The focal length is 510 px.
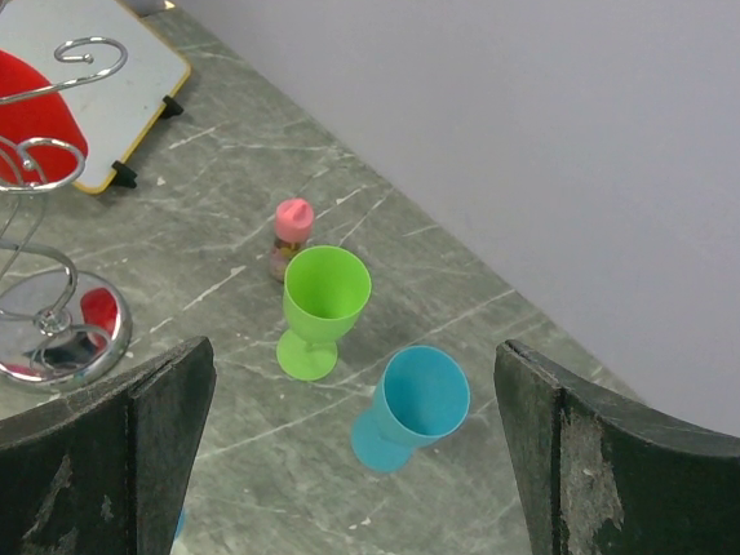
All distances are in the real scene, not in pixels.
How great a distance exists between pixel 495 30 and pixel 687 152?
0.24 metres

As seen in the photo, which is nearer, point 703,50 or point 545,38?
point 703,50

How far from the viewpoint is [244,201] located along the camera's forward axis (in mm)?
720

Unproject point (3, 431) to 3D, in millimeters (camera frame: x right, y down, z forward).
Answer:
(-55, 23, 76)

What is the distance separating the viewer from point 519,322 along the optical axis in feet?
2.35

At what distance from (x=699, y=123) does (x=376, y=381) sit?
430 millimetres

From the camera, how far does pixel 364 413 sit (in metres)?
0.59

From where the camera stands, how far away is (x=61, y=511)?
0.239ft

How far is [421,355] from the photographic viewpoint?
1.565ft

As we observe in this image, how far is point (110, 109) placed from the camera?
686mm

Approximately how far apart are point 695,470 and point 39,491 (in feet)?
0.28

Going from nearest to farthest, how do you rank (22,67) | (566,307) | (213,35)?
(22,67) < (566,307) < (213,35)

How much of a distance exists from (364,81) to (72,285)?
1.510 ft

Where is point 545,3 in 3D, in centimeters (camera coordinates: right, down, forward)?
(17.4, -27.2, 50.3)

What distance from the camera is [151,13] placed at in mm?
926

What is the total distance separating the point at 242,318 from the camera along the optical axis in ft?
2.05

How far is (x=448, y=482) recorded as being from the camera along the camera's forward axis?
1.884ft

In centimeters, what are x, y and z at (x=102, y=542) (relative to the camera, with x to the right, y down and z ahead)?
(-4.5, 4.5, 8.5)

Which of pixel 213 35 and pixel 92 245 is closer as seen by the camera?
pixel 92 245

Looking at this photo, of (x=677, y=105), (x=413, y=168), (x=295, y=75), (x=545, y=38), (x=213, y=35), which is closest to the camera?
(x=677, y=105)

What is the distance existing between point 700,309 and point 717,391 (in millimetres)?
123

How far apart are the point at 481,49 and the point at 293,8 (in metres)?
0.31

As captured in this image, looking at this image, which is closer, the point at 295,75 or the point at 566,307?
the point at 566,307
